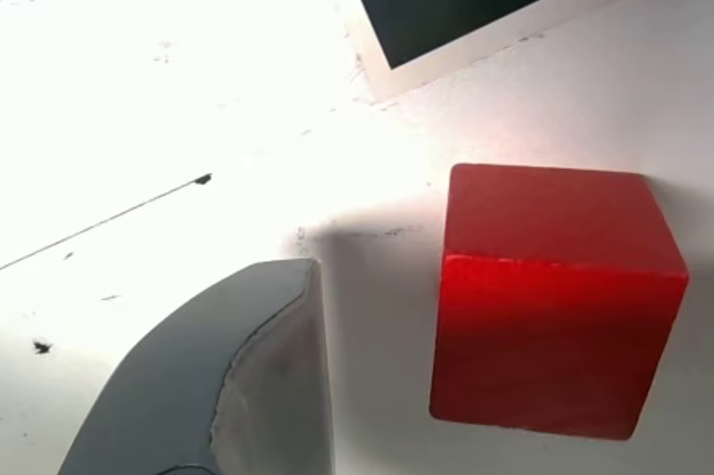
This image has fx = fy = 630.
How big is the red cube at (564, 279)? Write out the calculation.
Actual size ≈ 5.4 cm
Opposite edges: (549, 432), (575, 170)
Size in pixels = sqrt((575 - 549)^2 + (432 - 170)^2) = 263 px
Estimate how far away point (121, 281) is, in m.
0.179
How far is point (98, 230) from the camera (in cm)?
16.9
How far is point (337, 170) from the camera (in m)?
0.144
